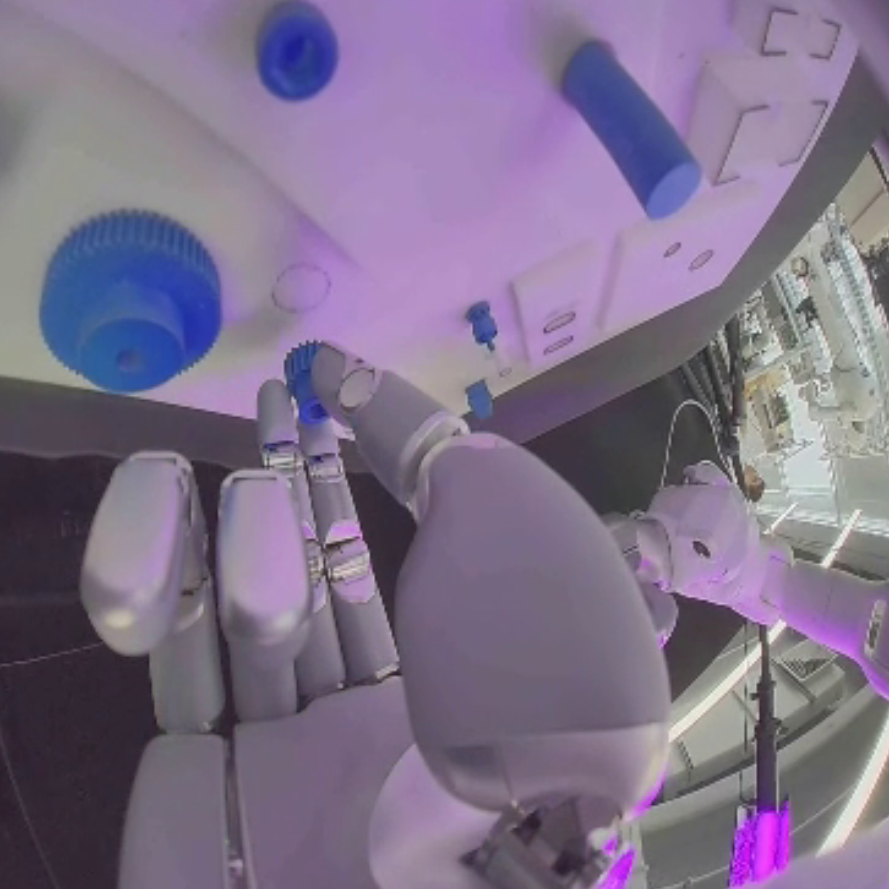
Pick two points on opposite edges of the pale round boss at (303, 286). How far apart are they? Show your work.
True span ≈ 2.0 cm
Edges: (282, 308), (320, 269)
Apparent span = √((320 − 282)² + (308 − 269)²) = 54 px
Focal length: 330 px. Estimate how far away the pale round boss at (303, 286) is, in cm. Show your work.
Depth = focal length × true span / apparent span = 330 × 2.0 / 54 = 12.2 cm
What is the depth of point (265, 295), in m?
0.112
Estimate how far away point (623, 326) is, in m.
0.252
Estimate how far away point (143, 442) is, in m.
0.163
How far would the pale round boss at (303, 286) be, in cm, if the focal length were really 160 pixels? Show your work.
Depth = focal length × true span / apparent span = 160 × 2.0 / 54 = 5.9 cm
